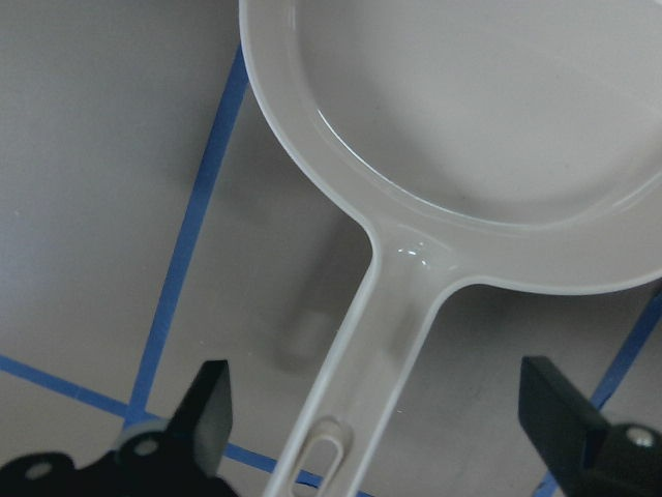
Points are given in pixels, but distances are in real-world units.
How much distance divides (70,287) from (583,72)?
0.29 meters

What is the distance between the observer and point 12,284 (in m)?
0.27

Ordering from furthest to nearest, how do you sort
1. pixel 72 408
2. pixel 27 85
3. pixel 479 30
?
pixel 72 408
pixel 27 85
pixel 479 30

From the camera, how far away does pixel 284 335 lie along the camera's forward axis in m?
0.27

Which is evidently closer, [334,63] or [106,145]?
[334,63]

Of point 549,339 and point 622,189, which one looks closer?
point 622,189

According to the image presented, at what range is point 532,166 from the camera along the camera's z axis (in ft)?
0.78

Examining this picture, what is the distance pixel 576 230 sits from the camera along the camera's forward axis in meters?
0.24

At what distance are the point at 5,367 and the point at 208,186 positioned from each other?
0.556 ft

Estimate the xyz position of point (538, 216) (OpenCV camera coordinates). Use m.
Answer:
(0.100, -0.015, 0.243)

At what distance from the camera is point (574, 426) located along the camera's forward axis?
10.9cm

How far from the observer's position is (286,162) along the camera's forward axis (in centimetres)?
24.8

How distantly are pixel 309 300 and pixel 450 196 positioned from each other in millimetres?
93

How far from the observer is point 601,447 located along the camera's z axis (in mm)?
99

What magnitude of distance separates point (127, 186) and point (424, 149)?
156 mm

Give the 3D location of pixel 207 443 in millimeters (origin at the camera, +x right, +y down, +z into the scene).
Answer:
(-30, 45, 110)

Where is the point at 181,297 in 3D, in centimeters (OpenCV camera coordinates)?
(-8.8, 2.8, 27.0)

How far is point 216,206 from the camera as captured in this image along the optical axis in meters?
0.26

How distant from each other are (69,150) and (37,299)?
0.09 m

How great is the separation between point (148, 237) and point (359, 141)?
0.12m

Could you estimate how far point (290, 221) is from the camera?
0.26 metres

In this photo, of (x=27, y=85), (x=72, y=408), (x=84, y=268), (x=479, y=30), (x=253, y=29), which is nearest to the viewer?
(x=253, y=29)

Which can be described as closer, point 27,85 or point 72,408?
point 27,85
